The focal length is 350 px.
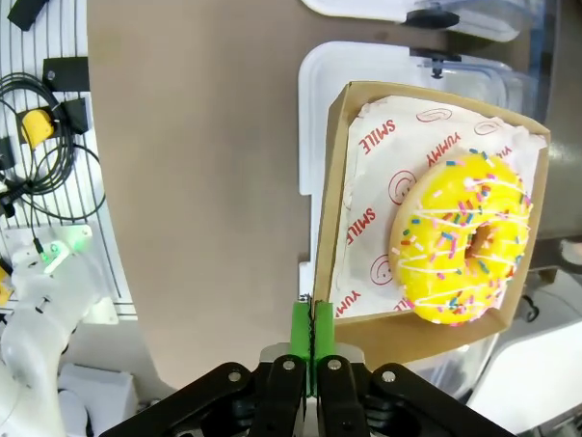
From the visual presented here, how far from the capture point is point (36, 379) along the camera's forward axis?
373 mm

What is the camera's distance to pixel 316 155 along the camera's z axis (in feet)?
1.345

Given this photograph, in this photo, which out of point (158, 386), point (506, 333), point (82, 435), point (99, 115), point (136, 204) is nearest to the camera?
point (99, 115)

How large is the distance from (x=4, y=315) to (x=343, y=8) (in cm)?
94.8

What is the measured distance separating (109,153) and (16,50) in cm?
34.3

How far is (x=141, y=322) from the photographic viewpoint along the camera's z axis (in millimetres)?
509

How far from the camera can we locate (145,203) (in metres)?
0.429

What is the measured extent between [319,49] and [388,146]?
0.240m

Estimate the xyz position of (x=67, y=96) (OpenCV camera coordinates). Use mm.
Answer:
(-370, -205, 473)

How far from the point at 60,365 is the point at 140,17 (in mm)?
2056

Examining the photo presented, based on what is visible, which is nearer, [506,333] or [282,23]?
[282,23]

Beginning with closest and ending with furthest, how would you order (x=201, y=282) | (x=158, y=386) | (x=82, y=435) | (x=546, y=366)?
1. (x=201, y=282)
2. (x=546, y=366)
3. (x=82, y=435)
4. (x=158, y=386)

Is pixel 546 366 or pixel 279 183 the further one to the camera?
pixel 546 366

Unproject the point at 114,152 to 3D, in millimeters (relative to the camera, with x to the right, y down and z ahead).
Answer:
(-223, -84, 398)

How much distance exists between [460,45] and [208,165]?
352 millimetres

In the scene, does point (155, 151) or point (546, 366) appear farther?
point (546, 366)

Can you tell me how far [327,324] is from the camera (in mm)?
125

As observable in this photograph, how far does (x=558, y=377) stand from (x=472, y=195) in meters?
1.147

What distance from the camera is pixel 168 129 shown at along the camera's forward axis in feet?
1.294

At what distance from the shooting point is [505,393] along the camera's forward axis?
76.4 cm

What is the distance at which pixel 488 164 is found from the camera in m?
0.153

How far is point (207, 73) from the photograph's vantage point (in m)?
0.373

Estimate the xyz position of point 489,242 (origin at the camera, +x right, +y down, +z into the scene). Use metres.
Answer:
(0.107, 0.012, 0.166)
